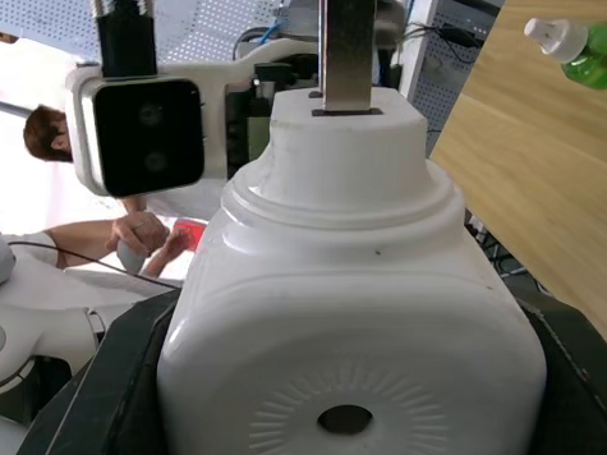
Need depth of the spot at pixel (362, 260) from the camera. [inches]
2.6

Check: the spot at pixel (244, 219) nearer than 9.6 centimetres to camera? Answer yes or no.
yes

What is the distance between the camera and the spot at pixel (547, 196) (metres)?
0.433

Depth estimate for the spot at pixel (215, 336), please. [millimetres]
64

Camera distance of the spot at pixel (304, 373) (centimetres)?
6.7

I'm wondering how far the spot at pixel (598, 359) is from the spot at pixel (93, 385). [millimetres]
68

